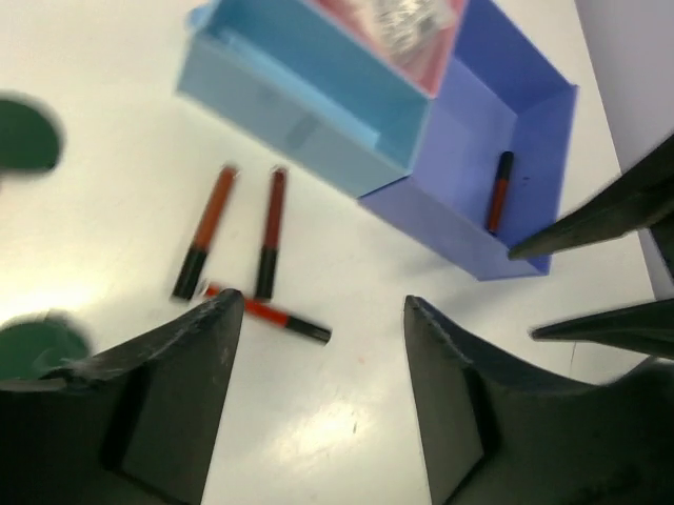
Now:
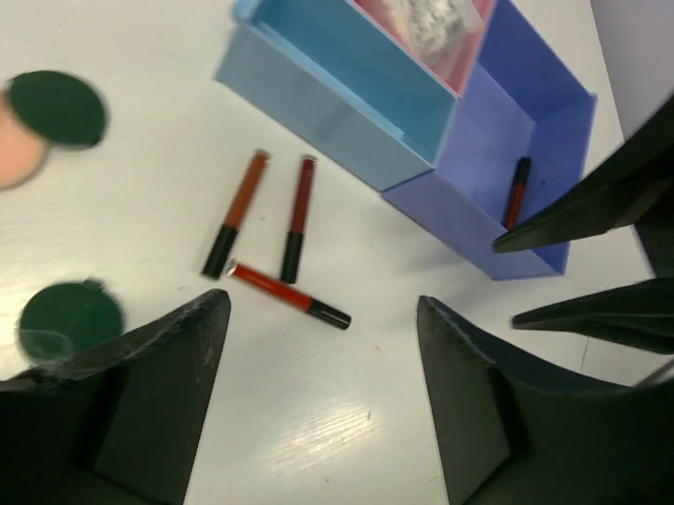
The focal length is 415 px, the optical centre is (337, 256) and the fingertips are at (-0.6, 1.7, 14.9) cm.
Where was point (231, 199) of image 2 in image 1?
[200, 218]
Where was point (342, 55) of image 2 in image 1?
[310, 59]
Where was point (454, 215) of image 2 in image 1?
[433, 220]
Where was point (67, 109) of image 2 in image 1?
[17, 134]
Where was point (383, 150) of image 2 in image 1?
[356, 160]
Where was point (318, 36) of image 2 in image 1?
[283, 40]
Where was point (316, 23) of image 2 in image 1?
[280, 28]
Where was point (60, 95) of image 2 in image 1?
[8, 120]
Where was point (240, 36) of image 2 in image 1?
[195, 49]
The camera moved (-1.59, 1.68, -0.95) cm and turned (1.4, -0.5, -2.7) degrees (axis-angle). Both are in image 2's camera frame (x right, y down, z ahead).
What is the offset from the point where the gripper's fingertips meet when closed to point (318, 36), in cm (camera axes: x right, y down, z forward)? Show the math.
Match in image 1: (283, 40)
Lens distortion: small
With the camera's turn undone = (283, 40) rotated by (-1.4, 0.5, 2.7) degrees = (297, 51)
Parallax in x = 297 - 318 = -21 px
Pixels from centre = 297 - 337 = -40 px
Depth = (focal length * move right - pixels from centre * move ahead) / parallax = (415 * (-1.59) - (-40) * (-0.95)) / (-21) = (-659.85 - 38) / (-21) = -697.85 / (-21) = 33.2 cm
Right of the camera ~ -1.5 cm
Down from the camera ~ -17.8 cm
Offset = (right, down, depth) - fingertips = (-1.5, -17.8, 33.2) - (-0.6, 1.7, 14.9) = (-0.9, -19.5, 18.3) cm
Between the fingers? no
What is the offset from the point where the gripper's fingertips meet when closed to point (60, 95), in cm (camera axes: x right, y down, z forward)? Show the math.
Match in image 1: (8, 120)
Lens distortion: small
With the camera's turn undone = (8, 120) rotated by (-1.4, 0.5, 2.7) degrees = (23, 117)
Parallax in x = 23 - 60 = -37 px
Pixels from centre = 23 - 337 = -314 px
Depth = (focal length * move right - pixels from centre * move ahead) / parallax = (415 * (-1.59) - (-314) * (-0.95)) / (-37) = (-659.85 - 298.3) / (-37) = -958.15 / (-37) = 25.9 cm
Right of the camera ~ -17.5 cm
Down from the camera ~ -10.2 cm
Offset = (right, down, depth) - fingertips = (-17.5, -10.2, 25.9) - (-0.6, 1.7, 14.9) = (-16.9, -11.9, 11.0) cm
Between the fingers? no
